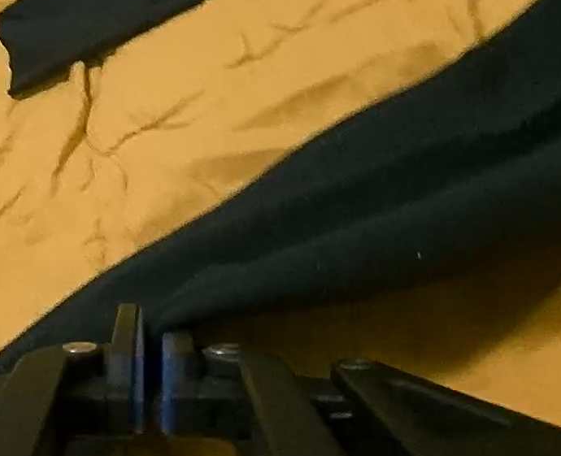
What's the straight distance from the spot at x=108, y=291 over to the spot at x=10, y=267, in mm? Around 88 mm.
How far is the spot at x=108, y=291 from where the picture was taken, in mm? Around 249 mm.
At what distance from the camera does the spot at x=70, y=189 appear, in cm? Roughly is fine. Around 32 cm.
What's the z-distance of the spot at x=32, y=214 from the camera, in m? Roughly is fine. Around 0.32 m.
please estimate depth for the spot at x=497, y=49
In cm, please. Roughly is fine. Around 25 cm.
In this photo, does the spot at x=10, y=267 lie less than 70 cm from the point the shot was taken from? Yes.
